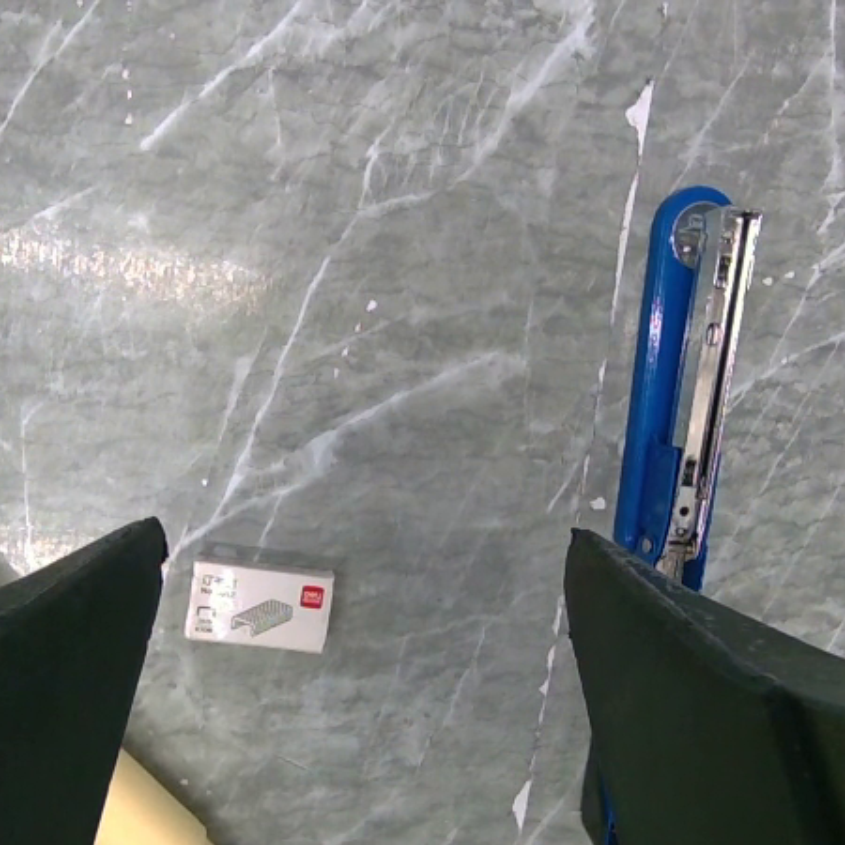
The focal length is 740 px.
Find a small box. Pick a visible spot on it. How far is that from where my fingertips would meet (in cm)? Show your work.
Where the fingertips would meet: pixel (362, 543), depth ≈ 14.9 cm
Small box: pixel (241, 605), depth ≈ 28.1 cm
Forward = object depth - fingertip depth = 28.1 - 14.9 = 13.2 cm
Right of the fingertips ≈ -5.2 cm
Down from the fingertips ≈ 4.0 cm
Total distance = sqrt(forward^2 + right^2 + down^2) = sqrt(13.2^2 + (-5.2)^2 + 4.0^2) = 14.7 cm
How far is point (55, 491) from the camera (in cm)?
28.0
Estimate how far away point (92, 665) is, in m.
0.115
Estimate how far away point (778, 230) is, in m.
0.314
